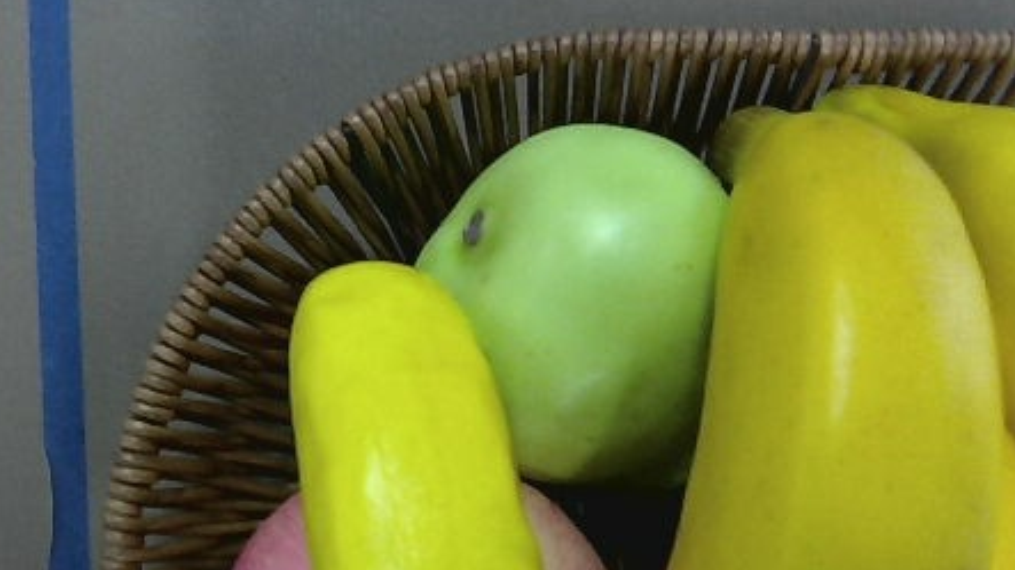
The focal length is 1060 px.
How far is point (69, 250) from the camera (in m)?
0.26
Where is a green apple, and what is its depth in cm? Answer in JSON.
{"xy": [578, 248], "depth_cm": 18.8}
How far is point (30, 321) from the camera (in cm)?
26.1
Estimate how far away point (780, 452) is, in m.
0.15
